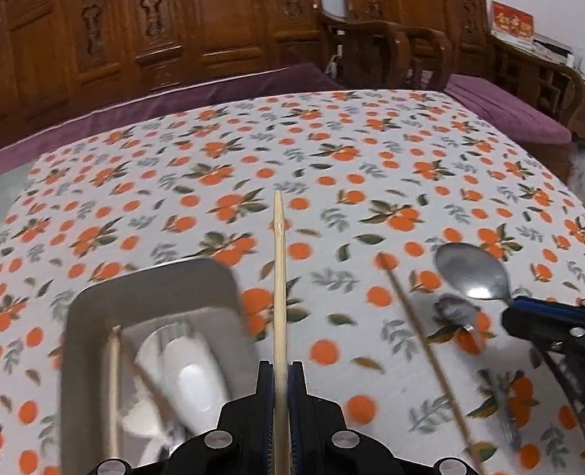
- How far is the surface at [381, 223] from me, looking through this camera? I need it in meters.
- Roughly 0.335 meters.
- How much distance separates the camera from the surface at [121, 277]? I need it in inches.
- Roughly 8.4 inches.
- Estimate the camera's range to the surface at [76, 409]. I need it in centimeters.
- Roughly 15.9 centimeters.
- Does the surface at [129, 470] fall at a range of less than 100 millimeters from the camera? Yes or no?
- Yes.
